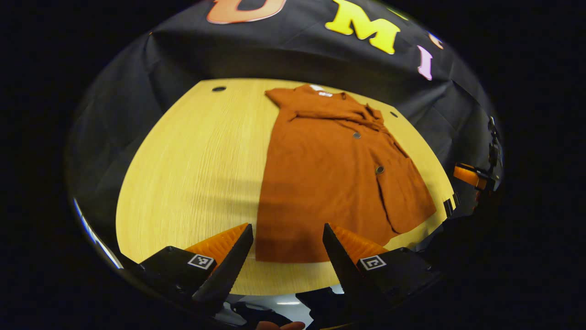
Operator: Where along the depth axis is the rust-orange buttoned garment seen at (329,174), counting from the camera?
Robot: The rust-orange buttoned garment seen at (329,174) appears at a camera distance of 280 millimetres.
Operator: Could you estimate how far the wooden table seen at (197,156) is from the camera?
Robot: The wooden table seen at (197,156) has a depth from the camera of 259 millimetres.
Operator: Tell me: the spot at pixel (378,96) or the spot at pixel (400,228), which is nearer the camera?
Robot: Of the spot at pixel (378,96) and the spot at pixel (400,228), the lower depth value goes to the spot at pixel (400,228).
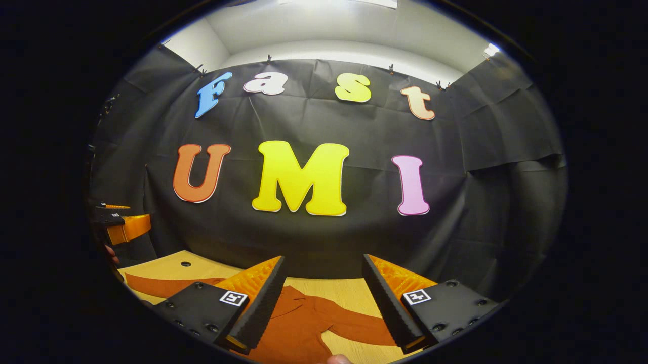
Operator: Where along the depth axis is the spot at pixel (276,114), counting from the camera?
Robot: The spot at pixel (276,114) appears at a camera distance of 670 millimetres.
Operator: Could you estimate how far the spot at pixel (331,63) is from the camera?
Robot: The spot at pixel (331,63) has a depth from the camera of 796 millimetres.
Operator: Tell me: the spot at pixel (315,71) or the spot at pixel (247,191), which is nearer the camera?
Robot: Of the spot at pixel (315,71) and the spot at pixel (247,191), the lower depth value goes to the spot at pixel (247,191).
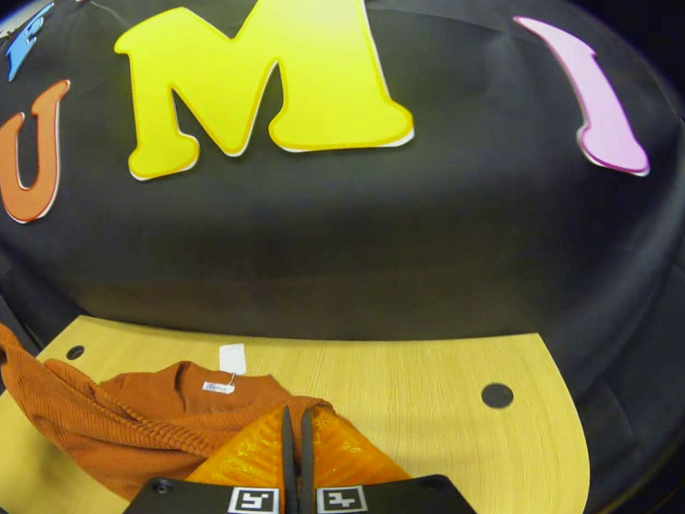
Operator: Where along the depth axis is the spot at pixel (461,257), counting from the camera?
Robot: The spot at pixel (461,257) appears at a camera distance of 382 millimetres.
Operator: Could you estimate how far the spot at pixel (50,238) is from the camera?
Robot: The spot at pixel (50,238) has a depth from the camera of 371 millimetres.
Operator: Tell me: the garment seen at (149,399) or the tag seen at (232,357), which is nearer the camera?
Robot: Of the garment seen at (149,399) and the tag seen at (232,357), the lower depth value goes to the garment.
